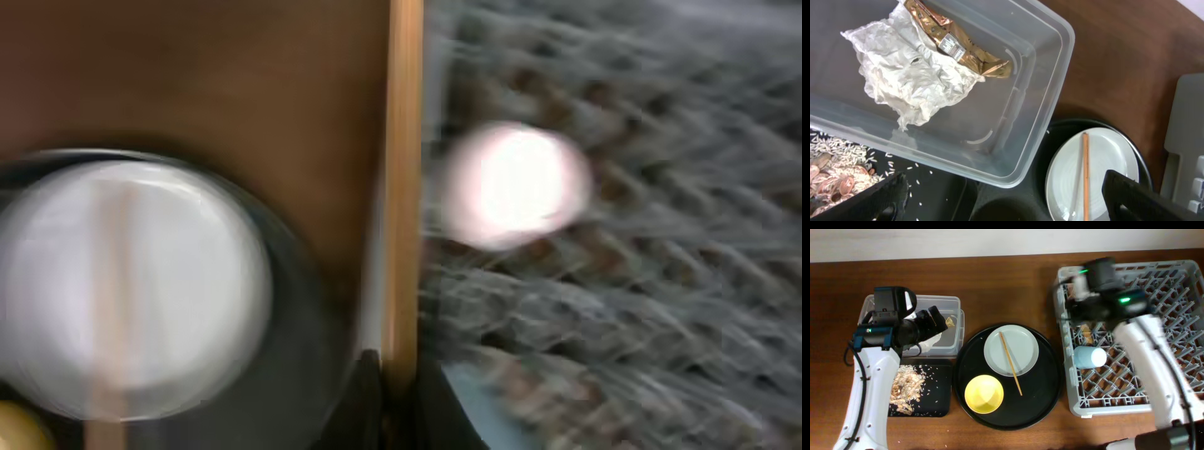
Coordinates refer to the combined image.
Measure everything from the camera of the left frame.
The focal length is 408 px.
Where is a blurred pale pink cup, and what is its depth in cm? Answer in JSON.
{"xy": [514, 181], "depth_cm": 31.2}
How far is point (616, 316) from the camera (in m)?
0.306
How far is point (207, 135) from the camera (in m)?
0.327
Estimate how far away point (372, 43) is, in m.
0.336
